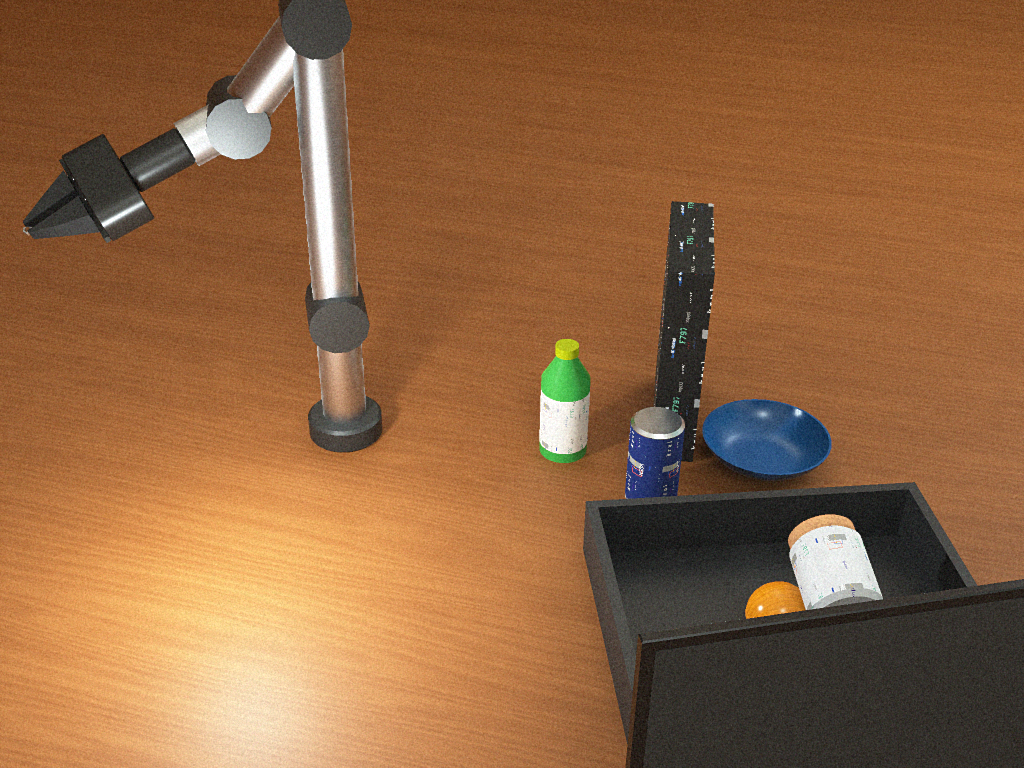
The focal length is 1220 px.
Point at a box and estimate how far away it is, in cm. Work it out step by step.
Pixel: (685, 314)
Endpoints: (660, 329), (707, 333)
Apparent size = √((707 - 660)² + (333 - 329)²) = 47 px
Real size ≈ 5.8 cm
Distance from the camera = focal length × real size / apparent size = 1220 × 5.8 / 47 = 150.6 cm
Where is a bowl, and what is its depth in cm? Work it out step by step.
Pixel: (766, 439)
Endpoints: (705, 440), (830, 440)
Apparent size = 830 - 705 = 125 px
Real size ≈ 16.3 cm
Distance from the camera = focal length × real size / apparent size = 1220 × 16.3 / 125 = 159.1 cm
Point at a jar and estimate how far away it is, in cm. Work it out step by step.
Pixel: (831, 563)
Endpoints: (795, 574), (866, 552)
Apparent size = √((866 - 795)² + (574 - 552)²) = 74 px
Real size ≈ 7.7 cm
Distance from the camera = focal length × real size / apparent size = 1220 × 7.7 / 74 = 126.9 cm
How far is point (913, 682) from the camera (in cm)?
80.1
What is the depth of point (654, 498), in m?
1.430
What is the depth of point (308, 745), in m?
1.218
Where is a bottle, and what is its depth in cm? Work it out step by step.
Pixel: (564, 405)
Endpoints: (541, 400), (588, 401)
Apparent size = √((588 - 541)² + (401 - 400)²) = 47 px
Real size ≈ 6.0 cm
Distance from the camera = focal length × real size / apparent size = 1220 × 6.0 / 47 = 155.7 cm
